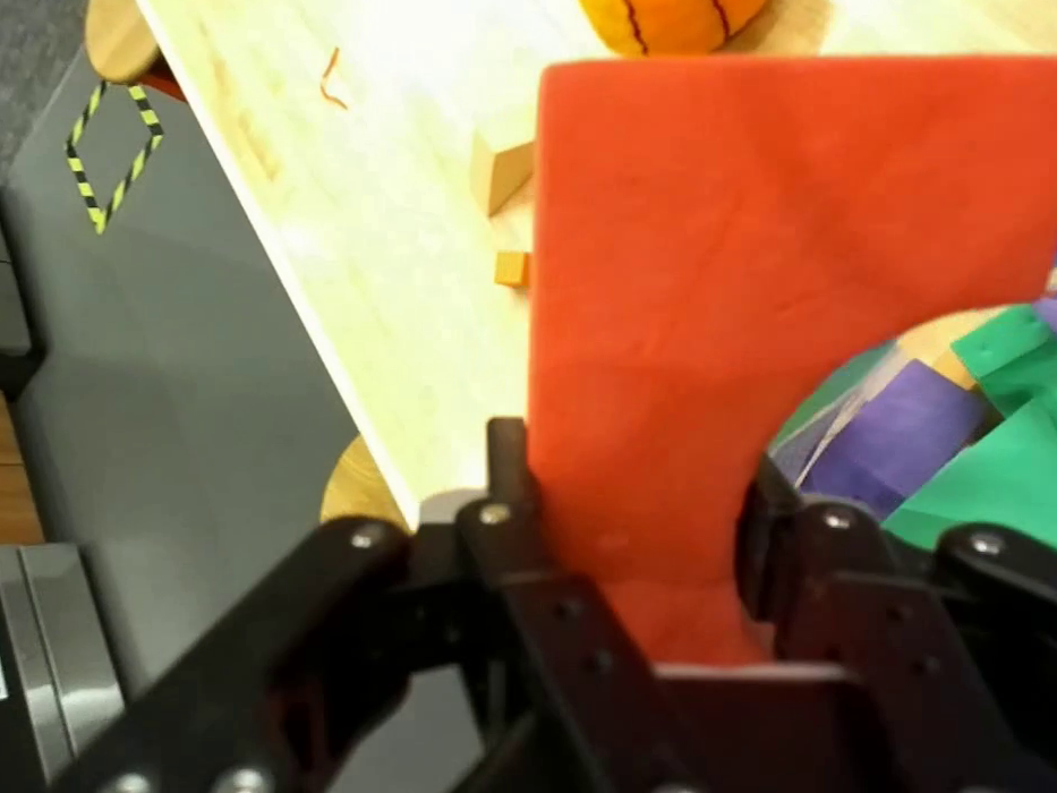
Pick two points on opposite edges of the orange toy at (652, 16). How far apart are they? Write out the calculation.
True size ≈ 10.5 cm
Edges: (587, 16), (752, 16)
Size in pixels = 752 − 587 = 165 px
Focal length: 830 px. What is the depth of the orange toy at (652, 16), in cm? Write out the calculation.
Depth = focal length × true size ÷ size in pixels = 830 × 10.5 ÷ 165 = 52.8 cm
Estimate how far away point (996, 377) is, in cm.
33.7
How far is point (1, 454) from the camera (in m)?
2.473
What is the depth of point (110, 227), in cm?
242.0
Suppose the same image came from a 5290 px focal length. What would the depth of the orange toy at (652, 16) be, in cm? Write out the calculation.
Depth = focal length × true size ÷ size in pixels = 5290 × 10.5 ÷ 165 = 336.6 cm
